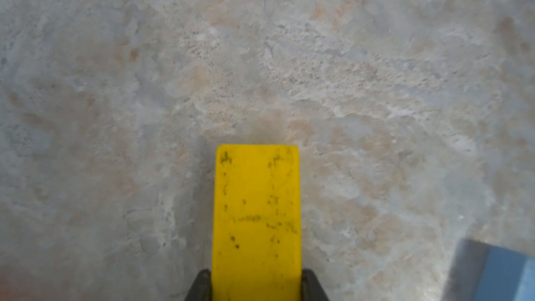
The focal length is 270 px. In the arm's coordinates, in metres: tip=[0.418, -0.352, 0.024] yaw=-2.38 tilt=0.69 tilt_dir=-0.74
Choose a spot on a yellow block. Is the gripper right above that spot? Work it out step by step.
Yellow block: at (257, 208)
Going straight down, the gripper lands at: (257, 280)
Gap right in the picture: about 0.000 m
Gap up in the picture: about 0.023 m
Picture right, in the arm's axes = (cos(yaw), sin(yaw)) = (cos(-2.38), sin(-2.38)) = (-0.724, -0.690)
Picture up, in the arm's axes = (-sin(yaw), cos(yaw)) = (0.690, -0.724)
Move = gap right * picture right + gap up * picture up = 0.000 * (-0.724, -0.690) + 0.023 * (0.690, -0.724) = (0.016, -0.017) m
Target = tip + move = (0.418, -0.352) + (0.016, -0.017) = (0.434, -0.369) m
Length of the move = sqrt(0.016^2 + (-0.017)^2) = 0.023 m
Lined up (within 0.02 m)? 0.023 >= 0.02, so no
